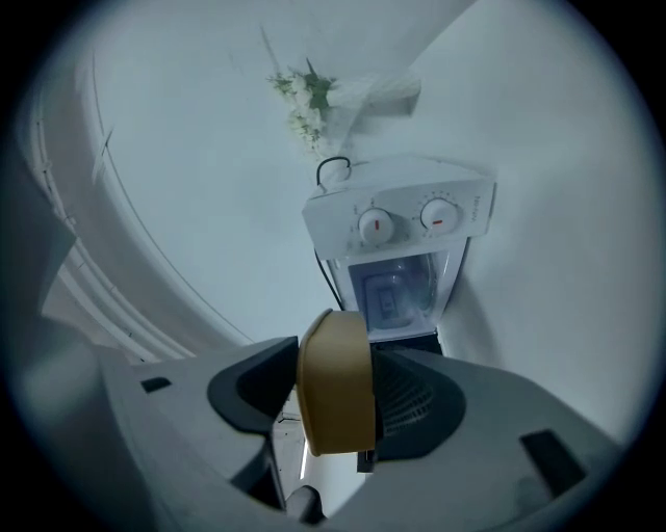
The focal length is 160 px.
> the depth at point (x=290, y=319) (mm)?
About 1097 mm.
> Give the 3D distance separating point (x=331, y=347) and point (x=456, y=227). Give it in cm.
23.8 cm or so.
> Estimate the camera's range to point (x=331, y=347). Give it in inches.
About 3.9 in from the camera.
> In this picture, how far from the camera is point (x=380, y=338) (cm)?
Its depth is about 44.5 cm.
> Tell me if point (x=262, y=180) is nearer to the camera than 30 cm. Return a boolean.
False
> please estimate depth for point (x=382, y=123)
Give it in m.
Roughly 0.347 m from the viewpoint.
